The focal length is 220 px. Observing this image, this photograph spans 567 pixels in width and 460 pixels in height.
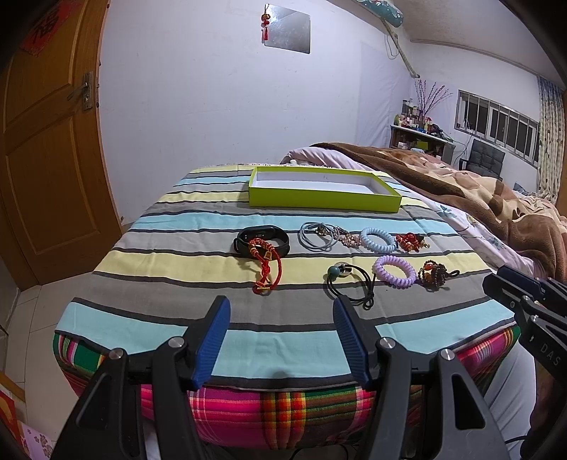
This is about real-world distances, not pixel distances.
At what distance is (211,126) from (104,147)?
0.682m

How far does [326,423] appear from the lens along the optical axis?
0.109 m

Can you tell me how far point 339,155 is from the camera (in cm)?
76.0

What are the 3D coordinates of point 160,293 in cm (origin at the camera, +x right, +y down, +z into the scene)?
(-12.0, 5.1, 19.1)

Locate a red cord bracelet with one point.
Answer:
(267, 266)

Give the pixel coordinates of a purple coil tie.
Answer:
(395,270)

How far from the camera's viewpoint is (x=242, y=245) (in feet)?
0.799

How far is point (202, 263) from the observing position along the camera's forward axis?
0.769 feet

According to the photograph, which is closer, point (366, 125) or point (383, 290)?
point (383, 290)

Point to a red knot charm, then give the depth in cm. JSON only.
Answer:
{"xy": [409, 242], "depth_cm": 27.7}

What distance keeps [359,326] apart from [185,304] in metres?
0.158

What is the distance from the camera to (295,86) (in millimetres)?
1281

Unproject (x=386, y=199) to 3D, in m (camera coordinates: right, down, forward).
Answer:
(0.189, -0.078, 0.349)

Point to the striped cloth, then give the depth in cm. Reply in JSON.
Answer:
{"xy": [198, 283], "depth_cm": 20.8}

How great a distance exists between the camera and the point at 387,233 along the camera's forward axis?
28.9 centimetres

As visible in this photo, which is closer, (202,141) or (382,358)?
(382,358)

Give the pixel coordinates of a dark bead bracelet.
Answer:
(433,274)

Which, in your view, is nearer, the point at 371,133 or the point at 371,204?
the point at 371,204

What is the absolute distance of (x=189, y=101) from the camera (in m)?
1.002

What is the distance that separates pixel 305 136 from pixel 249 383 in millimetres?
1725

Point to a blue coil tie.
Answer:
[377, 239]

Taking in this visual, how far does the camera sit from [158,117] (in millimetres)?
957

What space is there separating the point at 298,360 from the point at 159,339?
0.371 feet
